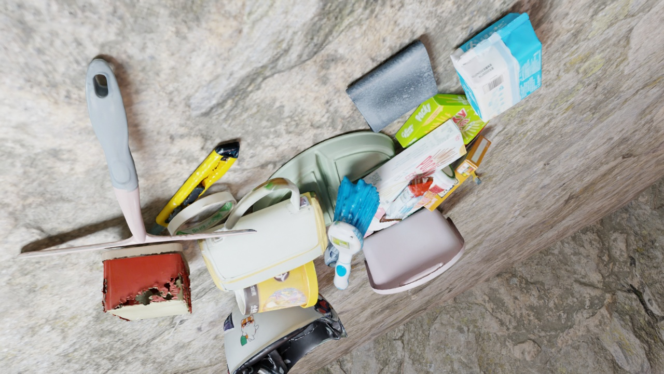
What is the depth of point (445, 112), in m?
0.676
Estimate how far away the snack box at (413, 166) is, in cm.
69.1
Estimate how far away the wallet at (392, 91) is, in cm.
56.3
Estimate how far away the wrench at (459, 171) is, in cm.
82.4
